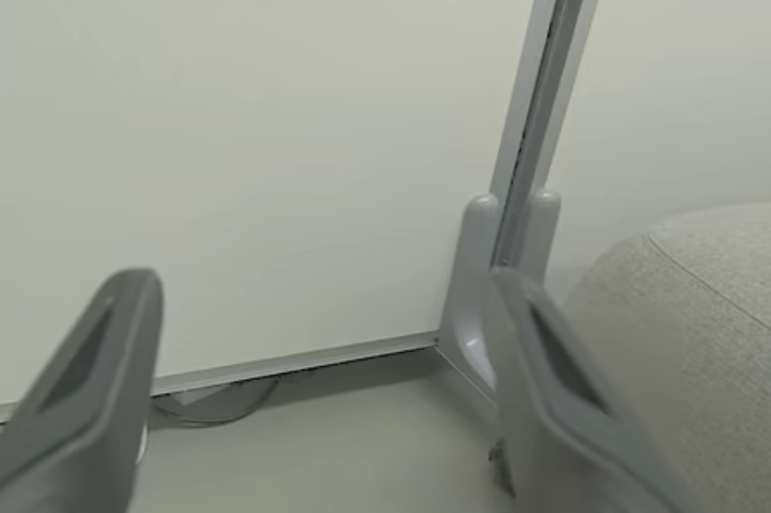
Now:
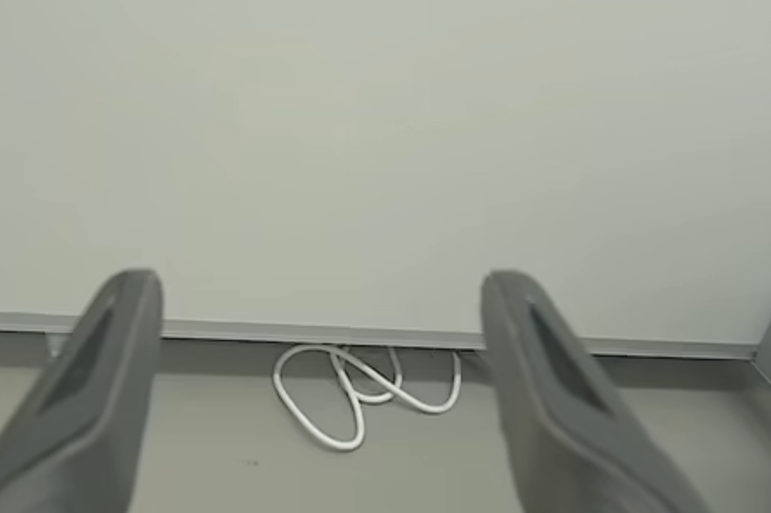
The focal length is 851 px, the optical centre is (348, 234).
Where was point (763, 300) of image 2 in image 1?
[434, 287]
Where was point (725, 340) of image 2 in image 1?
[407, 331]
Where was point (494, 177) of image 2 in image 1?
[131, 211]
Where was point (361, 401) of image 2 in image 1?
hidden
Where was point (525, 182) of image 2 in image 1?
[167, 211]
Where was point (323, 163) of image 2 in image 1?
out of view
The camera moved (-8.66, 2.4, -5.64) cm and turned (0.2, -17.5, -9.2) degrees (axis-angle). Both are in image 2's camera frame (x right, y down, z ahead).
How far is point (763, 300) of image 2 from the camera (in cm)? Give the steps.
Match in image 1: (434, 287)
Lens distortion: small
Without the rotation = (434, 287) rotated by (-0.2, 17.5, 9.2) degrees = (702, 331)
Disparity in x = 702 − 763 = -61 px
Pixels from centre = 702 − 348 = 354 px
Depth = (focal length × move right − pixels from centre × move ahead) / disparity = (851 × (-8.66) − 354 × (-5.64)) / (-61) = (-7369.66 − (-1996.56)) / (-61) = -5373.1 / (-61) = 88.1 cm
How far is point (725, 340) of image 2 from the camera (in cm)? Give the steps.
Match in image 1: (407, 331)
Lens distortion: small
Without the rotation = (407, 331) rotated by (-0.2, 17.5, 9.2) degrees = (663, 371)
Disparity in x = 663 − 725 = -62 px
Pixels from centre = 663 − 348 = 315 px
Depth = (focal length × move right − pixels from centre × move ahead) / disparity = (851 × (-8.66) − 315 × (-5.64)) / (-62) = (-7369.66 − (-1776.6)) / (-62) = -5593.06 / (-62) = 90.2 cm
